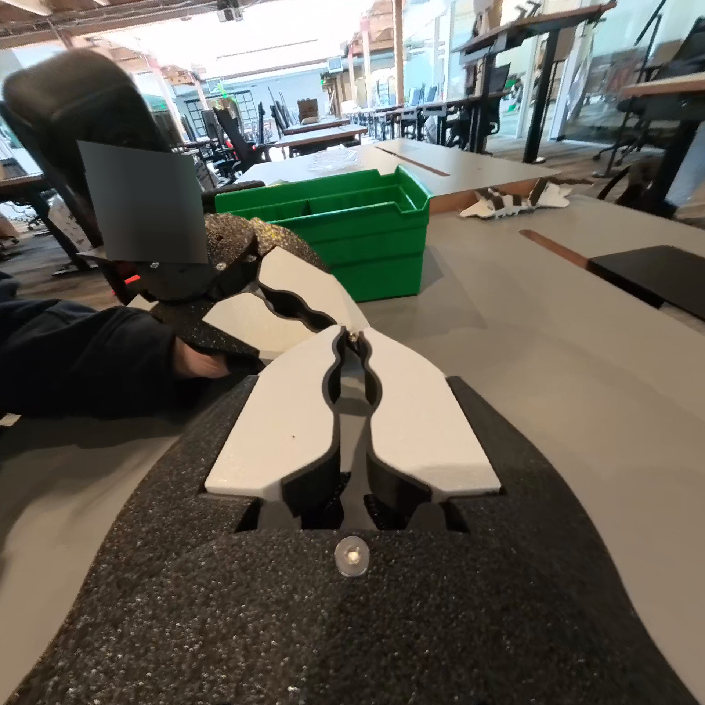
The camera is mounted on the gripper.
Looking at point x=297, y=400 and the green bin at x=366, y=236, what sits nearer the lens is point x=297, y=400.
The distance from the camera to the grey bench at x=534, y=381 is twenty-two centimetres.
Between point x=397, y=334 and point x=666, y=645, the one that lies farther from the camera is point x=397, y=334.
